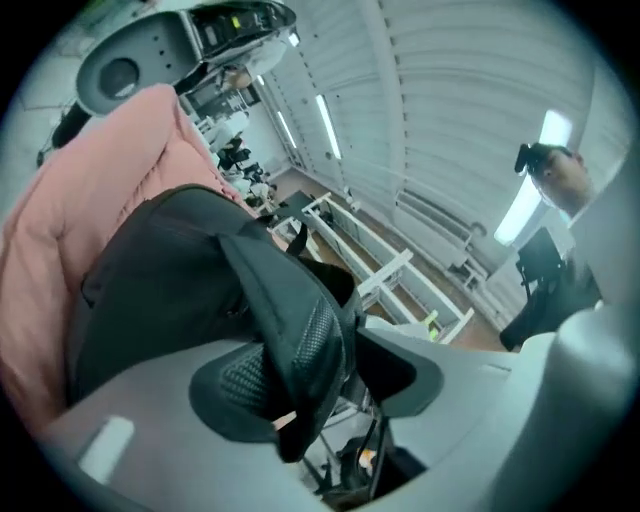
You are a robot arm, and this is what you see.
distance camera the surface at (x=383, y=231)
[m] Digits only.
2.89
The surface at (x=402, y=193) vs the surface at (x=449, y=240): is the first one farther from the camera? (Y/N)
Y.
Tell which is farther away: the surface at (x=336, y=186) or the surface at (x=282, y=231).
surface at (x=336, y=186)
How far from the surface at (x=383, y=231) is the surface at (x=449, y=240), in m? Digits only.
1.32
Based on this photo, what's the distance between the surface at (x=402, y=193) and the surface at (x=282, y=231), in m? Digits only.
2.21
